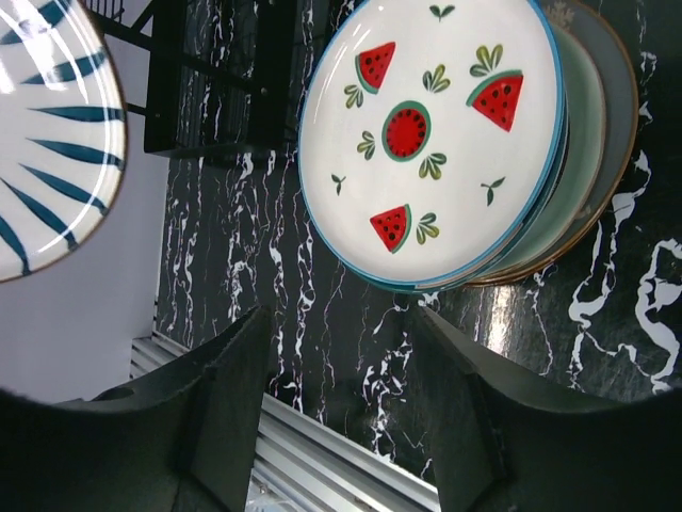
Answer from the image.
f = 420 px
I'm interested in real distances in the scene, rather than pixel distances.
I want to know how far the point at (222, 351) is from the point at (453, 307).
Close to 289 millimetres.
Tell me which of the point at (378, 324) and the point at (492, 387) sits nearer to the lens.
The nearer one is the point at (492, 387).
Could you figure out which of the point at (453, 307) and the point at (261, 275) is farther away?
The point at (261, 275) is further.
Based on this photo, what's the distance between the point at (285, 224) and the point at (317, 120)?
My estimate is 194 millimetres.
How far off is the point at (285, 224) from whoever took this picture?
It's roughly 513 millimetres from the lens.
